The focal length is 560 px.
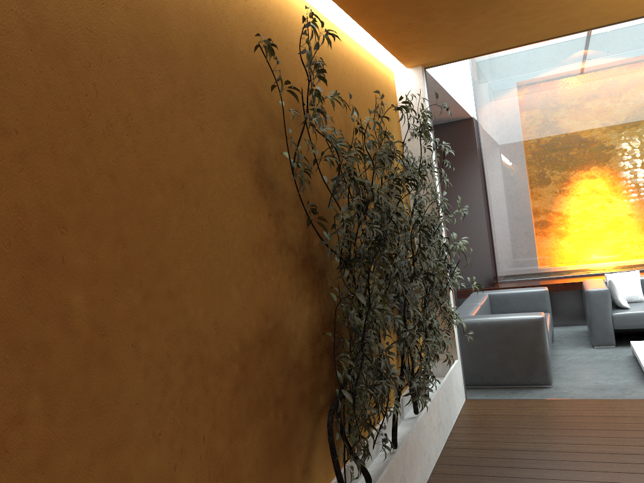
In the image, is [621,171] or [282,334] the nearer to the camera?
[282,334]

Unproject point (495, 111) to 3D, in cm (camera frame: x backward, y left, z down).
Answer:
(-813, -254, -190)

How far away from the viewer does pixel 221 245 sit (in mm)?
2147

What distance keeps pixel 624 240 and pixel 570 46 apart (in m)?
2.77

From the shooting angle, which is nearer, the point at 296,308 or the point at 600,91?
the point at 296,308

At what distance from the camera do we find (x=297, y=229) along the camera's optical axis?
2.78 m

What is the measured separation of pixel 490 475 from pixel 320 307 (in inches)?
64.7

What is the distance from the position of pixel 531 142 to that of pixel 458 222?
1545 millimetres

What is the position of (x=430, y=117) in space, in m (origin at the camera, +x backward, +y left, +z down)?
(-4.58, -0.89, -1.01)

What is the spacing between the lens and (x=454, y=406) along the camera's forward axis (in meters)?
4.54

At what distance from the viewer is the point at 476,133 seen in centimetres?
793

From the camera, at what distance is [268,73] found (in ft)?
8.81

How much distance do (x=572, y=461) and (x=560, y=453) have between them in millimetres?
138

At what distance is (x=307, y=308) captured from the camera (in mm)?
2784

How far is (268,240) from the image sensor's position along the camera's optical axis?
2492mm

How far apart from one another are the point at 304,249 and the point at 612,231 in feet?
20.6

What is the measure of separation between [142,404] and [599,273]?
7.48m

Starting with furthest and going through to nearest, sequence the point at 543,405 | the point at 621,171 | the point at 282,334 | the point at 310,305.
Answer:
the point at 621,171 > the point at 543,405 > the point at 310,305 > the point at 282,334

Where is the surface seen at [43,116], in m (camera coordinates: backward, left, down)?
(-1.45, 0.73, -0.33)

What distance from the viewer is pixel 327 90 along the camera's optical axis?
134 inches

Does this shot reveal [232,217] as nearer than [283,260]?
Yes

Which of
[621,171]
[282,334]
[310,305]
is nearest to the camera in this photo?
[282,334]

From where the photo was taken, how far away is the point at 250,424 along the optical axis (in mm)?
2192
